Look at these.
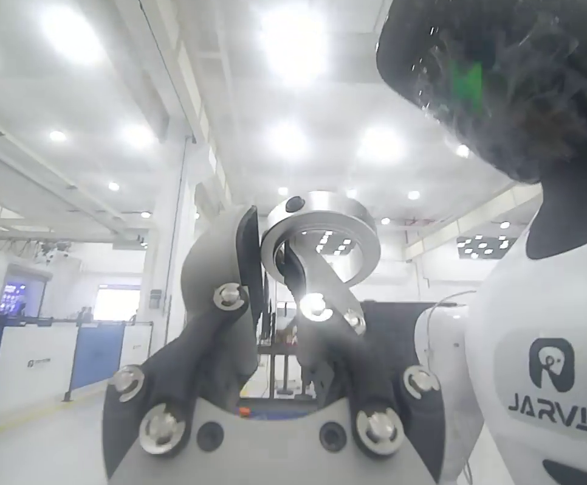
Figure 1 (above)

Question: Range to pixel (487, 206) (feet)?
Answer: Depth: 23.0 feet.

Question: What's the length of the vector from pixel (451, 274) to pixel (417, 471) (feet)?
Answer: Just about 28.9 feet.

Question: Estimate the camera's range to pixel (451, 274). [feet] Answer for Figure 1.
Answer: The camera is 25.6 feet from pixel (451, 274).

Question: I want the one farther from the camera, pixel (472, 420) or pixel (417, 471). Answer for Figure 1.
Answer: That's pixel (472, 420).

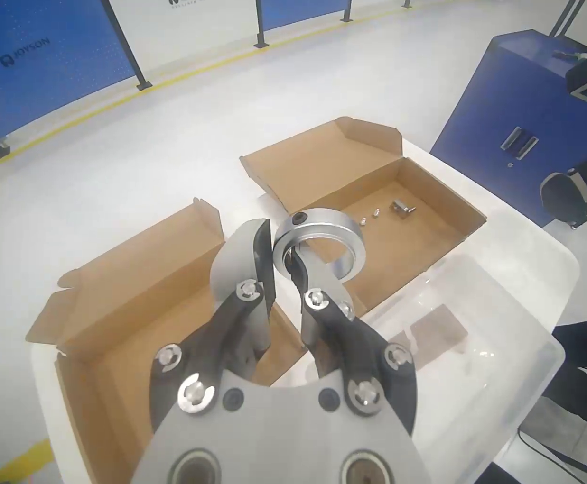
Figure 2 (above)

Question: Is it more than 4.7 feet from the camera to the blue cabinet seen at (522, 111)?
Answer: No.

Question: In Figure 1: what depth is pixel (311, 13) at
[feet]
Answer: Looks like 13.3 feet.

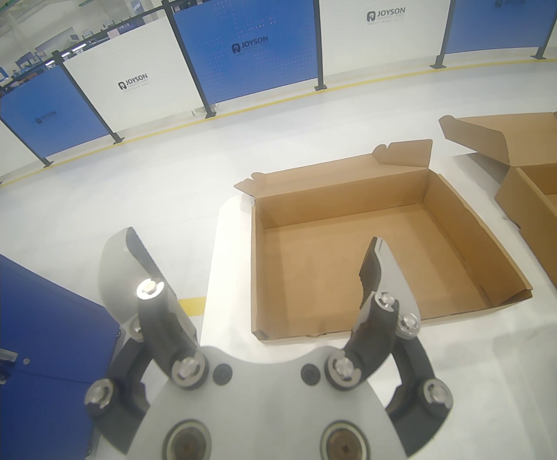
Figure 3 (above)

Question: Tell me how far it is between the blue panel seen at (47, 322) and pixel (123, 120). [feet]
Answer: It comes to 10.4 feet.

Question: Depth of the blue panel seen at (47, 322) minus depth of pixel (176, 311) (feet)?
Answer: About 2.2 feet.

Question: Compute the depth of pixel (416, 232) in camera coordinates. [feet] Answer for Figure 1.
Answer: Approximately 27.1 feet.

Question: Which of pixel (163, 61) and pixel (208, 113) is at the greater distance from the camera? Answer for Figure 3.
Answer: It would be pixel (208, 113).

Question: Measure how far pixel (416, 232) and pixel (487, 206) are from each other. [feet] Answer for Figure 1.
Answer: Just about 6.0 feet.

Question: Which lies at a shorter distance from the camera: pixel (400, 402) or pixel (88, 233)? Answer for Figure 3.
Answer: Pretty sure it's pixel (400, 402).

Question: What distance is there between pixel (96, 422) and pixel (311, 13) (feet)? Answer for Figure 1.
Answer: Somewhere around 20.0 feet.

